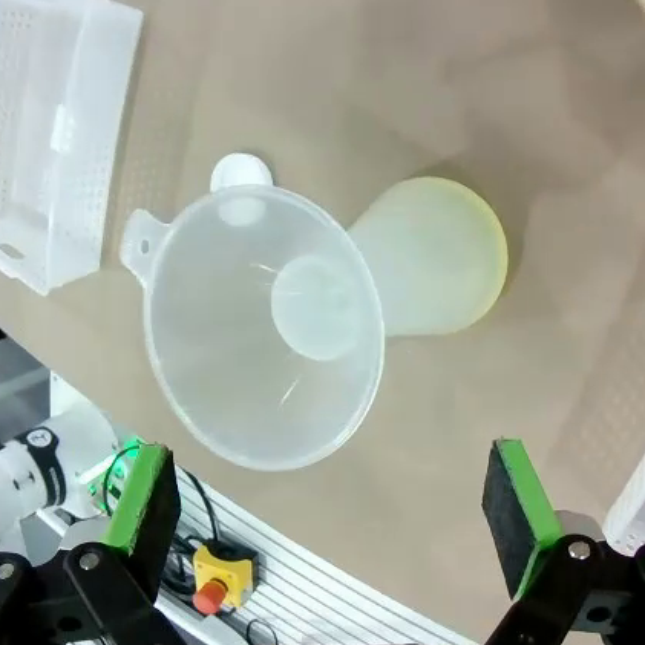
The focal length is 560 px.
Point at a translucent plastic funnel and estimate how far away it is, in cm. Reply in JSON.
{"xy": [265, 316], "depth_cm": 24.2}
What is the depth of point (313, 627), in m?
0.72
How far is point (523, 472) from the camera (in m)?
0.12
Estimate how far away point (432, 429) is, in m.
0.40
